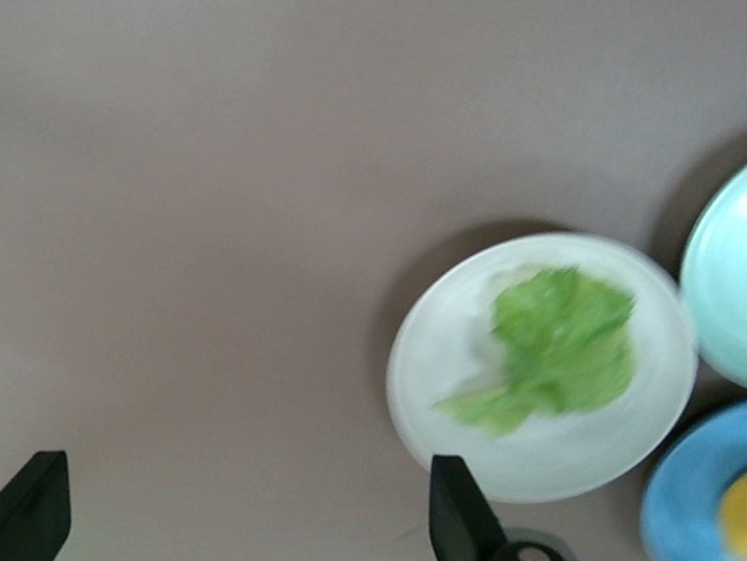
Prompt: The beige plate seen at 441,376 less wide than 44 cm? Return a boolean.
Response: True

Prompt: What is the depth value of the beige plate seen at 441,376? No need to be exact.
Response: About 49 cm from the camera.

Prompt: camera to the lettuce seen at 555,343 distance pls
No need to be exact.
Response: Its depth is about 47 cm.

